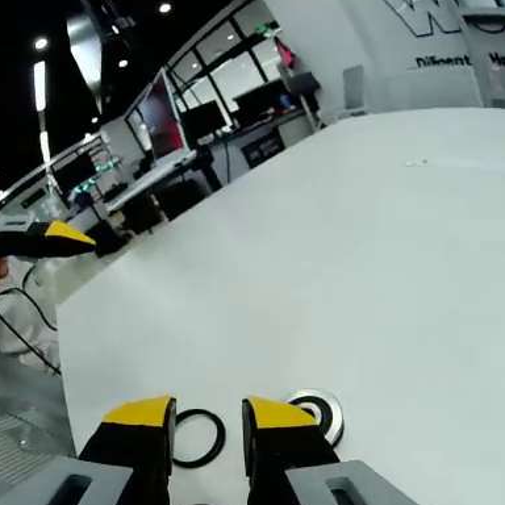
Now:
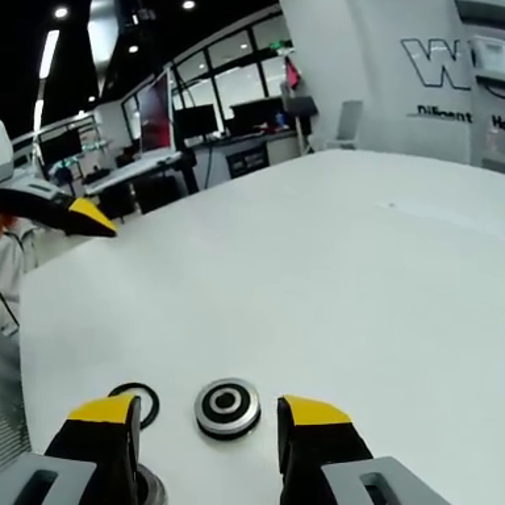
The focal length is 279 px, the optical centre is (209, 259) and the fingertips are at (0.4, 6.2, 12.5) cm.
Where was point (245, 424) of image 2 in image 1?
[330, 441]
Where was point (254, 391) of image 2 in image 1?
[335, 401]
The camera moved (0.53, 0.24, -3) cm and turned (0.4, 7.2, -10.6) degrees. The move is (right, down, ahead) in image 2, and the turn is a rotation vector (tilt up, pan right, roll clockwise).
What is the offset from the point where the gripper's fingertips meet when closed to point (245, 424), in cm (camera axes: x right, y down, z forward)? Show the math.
Match in image 1: (330, 441)
Lens distortion: too large to triangulate
Estimated depth ~ 14.3 cm
Right of the camera ~ 2.2 cm
Down from the camera ~ 9.7 cm
From the fingertips = (right, down, depth) - fingertips = (2.2, 9.7, 14.3) - (0.4, 6.2, 12.5) = (1.8, 3.5, 1.8) cm
Between the fingers? no
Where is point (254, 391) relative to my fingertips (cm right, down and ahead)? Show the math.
Match in image 1: (335, 401)
Lens distortion: too large to triangulate
Estimated depth ~ 16.2 cm
Right of the camera ~ 2.9 cm
Down from the camera ~ 8.4 cm
From the fingertips = (right, down, depth) - fingertips = (2.9, 8.4, 16.2) - (0.4, 6.2, 12.5) = (2.5, 2.2, 3.7) cm
Between the fingers? no
